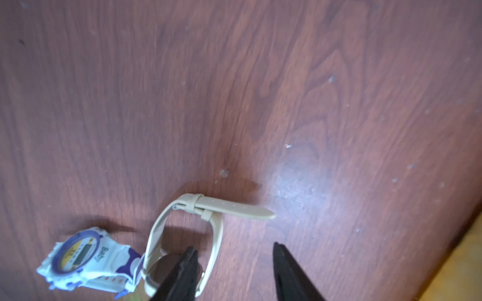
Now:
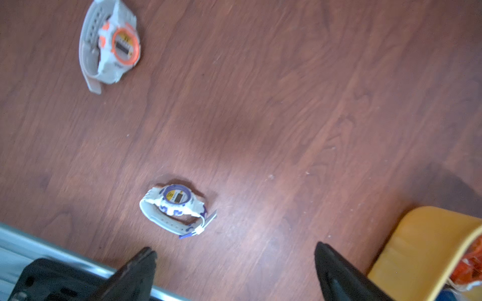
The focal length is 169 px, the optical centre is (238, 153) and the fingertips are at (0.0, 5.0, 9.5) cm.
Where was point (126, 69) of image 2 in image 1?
out of view
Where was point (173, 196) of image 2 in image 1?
[75, 254]
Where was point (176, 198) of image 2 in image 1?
[79, 255]
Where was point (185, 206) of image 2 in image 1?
[84, 270]
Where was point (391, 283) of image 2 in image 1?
out of view
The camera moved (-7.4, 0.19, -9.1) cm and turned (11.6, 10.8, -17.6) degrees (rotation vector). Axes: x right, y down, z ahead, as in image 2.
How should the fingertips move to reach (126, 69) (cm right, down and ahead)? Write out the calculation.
Match in image 1: out of view, so can't triangulate
Depth by eye ≈ 15.1 cm
Right of the camera ≈ -10.0 cm
Down from the camera ≈ -7.1 cm
From the fingertips = (right, down, depth) − fingertips = (-10.0, -7.1, 15.1) − (0.0, 5.0, 9.5) = (-10.0, -12.1, 5.6) cm
Is that point where the fingertips would close? no
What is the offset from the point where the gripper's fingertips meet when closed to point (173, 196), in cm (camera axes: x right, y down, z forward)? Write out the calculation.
Match in image 1: (75, 254)
Lens distortion: small
With the camera's turn undone = (75, 254) rotated by (-11.6, -10.8, 17.6) degrees = (-81, 257)
Parallax in x = -81 − 173 = -254 px
Pixels from centre = -81 − 238 = -319 px
Depth = (focal length × move right − pixels from centre × move ahead) / parallax = (169 × (-7.4) − (-319) × (-9.1)) / (-254) = (-1250.6 − 2902.9) / (-254) = -4153.5 / (-254) = 16.4 cm
Right of the camera ≈ -6.2 cm
Down from the camera ≈ 3.9 cm
From the fingertips = (right, down, depth) − fingertips = (-6.2, 3.9, 16.4) − (0.0, 5.0, 9.5) = (-6.2, -1.1, 6.9) cm
Is that point where the fingertips would close? no
